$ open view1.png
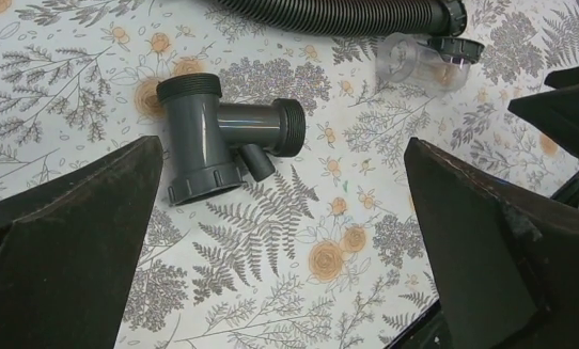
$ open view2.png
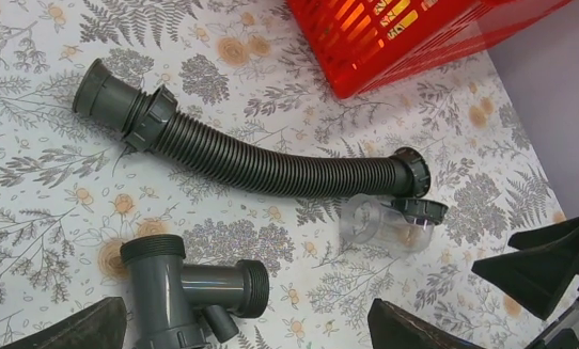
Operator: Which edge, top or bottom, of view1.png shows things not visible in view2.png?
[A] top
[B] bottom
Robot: B
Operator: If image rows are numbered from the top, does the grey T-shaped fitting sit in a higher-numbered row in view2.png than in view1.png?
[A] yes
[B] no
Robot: A
